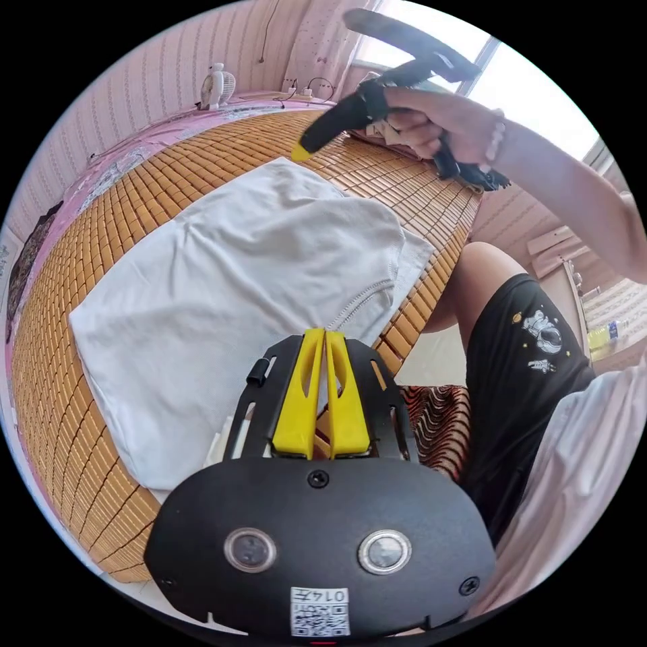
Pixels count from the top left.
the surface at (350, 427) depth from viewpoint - 66 millimeters
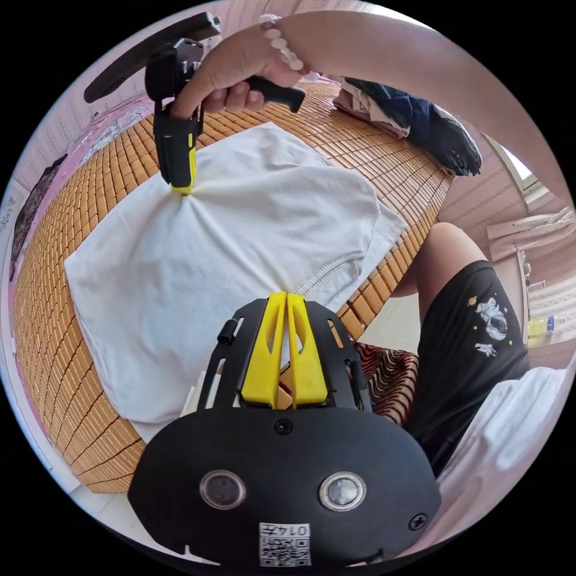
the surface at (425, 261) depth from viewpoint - 263 millimeters
